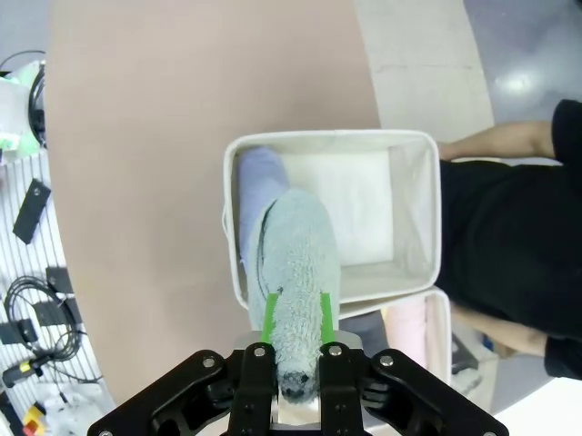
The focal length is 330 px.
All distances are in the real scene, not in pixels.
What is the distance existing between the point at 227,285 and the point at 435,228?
338 millimetres

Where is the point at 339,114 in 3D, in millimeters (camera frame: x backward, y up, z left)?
(-527, 185, -80)

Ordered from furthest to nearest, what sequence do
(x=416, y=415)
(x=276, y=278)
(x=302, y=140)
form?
(x=302, y=140)
(x=276, y=278)
(x=416, y=415)

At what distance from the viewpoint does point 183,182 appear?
511 mm

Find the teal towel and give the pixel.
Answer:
(297,263)

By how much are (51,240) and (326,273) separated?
744 mm

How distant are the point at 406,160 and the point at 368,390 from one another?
0.436 meters

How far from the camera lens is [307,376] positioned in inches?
3.87

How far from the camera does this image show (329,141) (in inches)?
16.68

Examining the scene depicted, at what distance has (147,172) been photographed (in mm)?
503

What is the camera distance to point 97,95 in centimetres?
47.5

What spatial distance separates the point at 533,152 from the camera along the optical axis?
1.569ft

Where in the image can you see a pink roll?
(408,330)

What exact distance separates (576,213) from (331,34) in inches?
19.14

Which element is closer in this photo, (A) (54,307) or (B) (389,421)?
(B) (389,421)

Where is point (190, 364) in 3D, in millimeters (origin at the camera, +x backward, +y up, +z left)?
(-98, -45, 33)

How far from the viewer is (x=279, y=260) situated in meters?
0.160

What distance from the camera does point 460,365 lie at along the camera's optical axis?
118.5 centimetres

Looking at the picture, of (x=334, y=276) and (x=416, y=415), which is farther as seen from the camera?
(x=334, y=276)
